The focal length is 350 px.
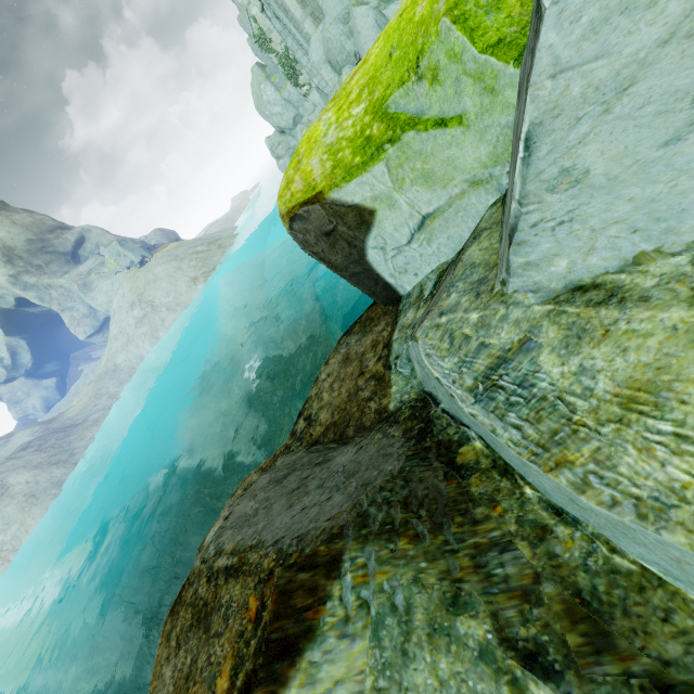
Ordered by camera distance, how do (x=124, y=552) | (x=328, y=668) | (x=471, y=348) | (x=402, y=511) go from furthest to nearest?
(x=124, y=552)
(x=471, y=348)
(x=402, y=511)
(x=328, y=668)

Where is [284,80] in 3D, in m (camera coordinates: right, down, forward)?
(-6.47, -27.62, 36.00)

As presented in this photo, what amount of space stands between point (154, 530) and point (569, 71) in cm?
2559

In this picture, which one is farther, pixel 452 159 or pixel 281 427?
pixel 281 427

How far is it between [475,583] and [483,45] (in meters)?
2.79

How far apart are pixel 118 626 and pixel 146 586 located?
75.6 inches

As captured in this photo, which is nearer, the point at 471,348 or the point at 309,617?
the point at 309,617

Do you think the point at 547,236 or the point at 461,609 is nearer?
the point at 461,609

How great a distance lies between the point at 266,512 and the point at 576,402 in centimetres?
184

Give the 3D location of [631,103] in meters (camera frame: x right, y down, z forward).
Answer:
(0.83, -0.71, 1.01)

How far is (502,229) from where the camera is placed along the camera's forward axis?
2.06 meters

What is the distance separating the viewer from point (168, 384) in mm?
30984

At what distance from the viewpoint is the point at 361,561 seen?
1.39 metres

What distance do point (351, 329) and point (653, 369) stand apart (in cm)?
309

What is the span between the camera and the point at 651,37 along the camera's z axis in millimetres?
922

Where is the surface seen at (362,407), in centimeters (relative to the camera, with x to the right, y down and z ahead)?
(13, 51, 293)

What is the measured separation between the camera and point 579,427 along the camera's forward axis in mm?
1136

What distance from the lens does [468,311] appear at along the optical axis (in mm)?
1786

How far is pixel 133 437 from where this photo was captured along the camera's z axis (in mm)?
26750

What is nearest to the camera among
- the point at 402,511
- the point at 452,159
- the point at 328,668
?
the point at 328,668

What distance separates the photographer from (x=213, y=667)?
145 cm

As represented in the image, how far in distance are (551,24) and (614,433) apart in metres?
1.24

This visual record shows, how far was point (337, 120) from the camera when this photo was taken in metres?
3.20
